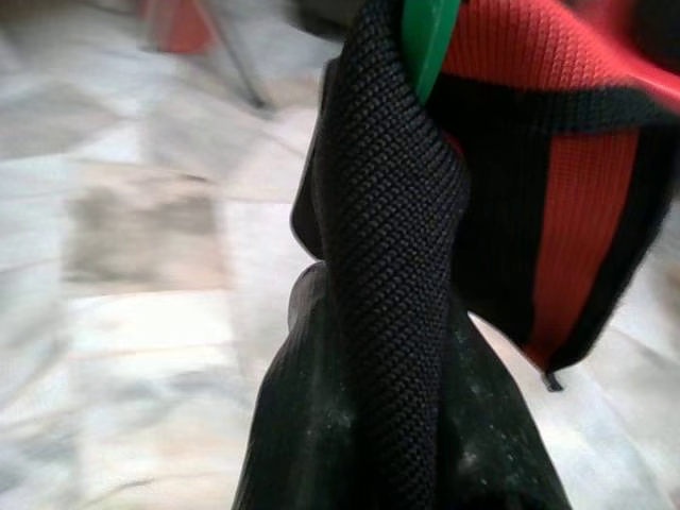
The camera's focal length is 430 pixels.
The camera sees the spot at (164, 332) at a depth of 760 mm.
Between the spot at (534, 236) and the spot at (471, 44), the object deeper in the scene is the spot at (534, 236).
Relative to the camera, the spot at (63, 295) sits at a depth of 776 mm.
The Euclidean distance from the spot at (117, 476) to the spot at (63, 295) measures 341 mm.
